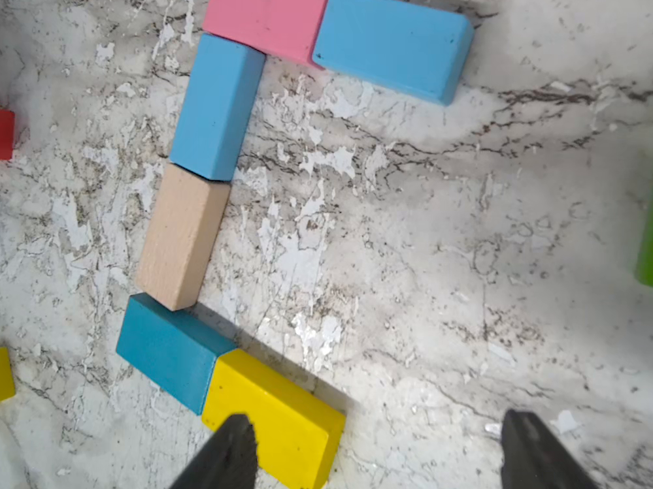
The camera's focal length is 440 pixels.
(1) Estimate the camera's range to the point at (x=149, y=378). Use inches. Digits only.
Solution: 9.8
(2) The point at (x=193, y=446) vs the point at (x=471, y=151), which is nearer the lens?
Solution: point at (x=471, y=151)
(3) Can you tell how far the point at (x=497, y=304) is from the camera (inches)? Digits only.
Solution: 6.2
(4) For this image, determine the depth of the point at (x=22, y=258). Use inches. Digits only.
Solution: 11.7
